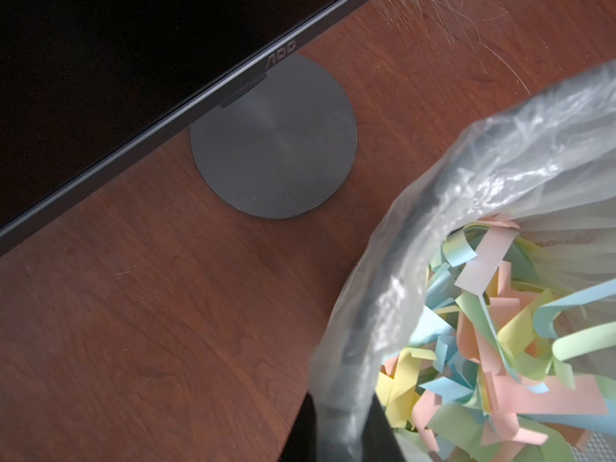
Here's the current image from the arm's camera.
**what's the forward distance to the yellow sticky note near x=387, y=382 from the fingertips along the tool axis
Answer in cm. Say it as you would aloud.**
Seven centimetres

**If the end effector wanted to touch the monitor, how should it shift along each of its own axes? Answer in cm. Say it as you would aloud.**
Eleven centimetres left, nine centimetres up and seven centimetres forward

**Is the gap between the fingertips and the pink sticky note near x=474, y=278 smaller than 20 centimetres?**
Yes

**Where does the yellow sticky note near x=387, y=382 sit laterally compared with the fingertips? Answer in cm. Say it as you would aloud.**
Three centimetres right

